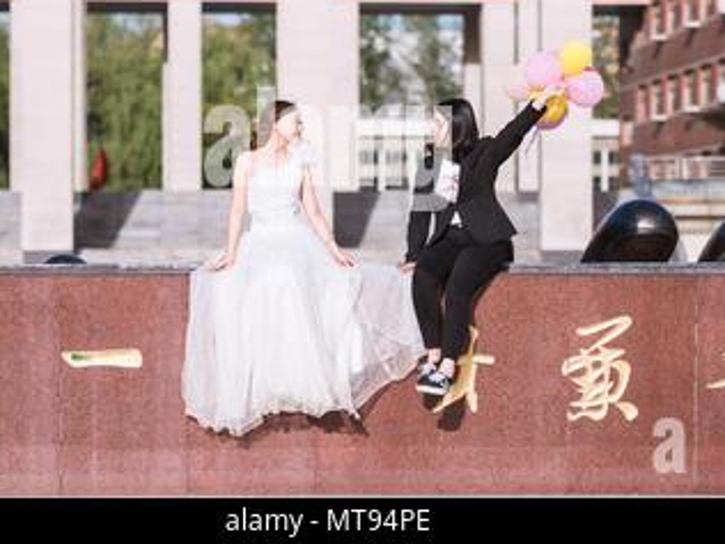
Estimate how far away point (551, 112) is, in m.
11.094
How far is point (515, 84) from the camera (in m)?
11.328
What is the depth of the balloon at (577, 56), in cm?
1103.9
